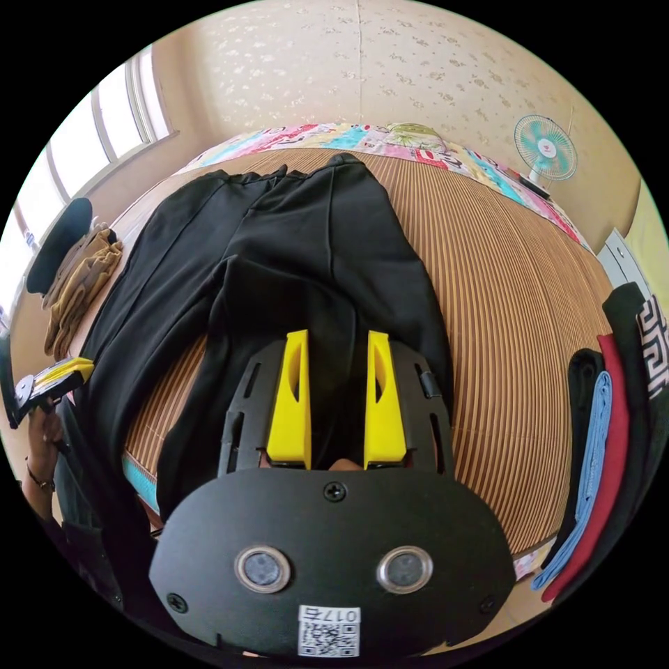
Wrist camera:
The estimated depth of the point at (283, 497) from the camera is 4 cm.
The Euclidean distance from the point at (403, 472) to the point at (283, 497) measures 3 cm.
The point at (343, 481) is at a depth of 5 cm.
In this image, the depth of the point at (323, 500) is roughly 4 cm.
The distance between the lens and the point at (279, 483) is 4 cm.
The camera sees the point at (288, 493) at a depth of 4 cm.
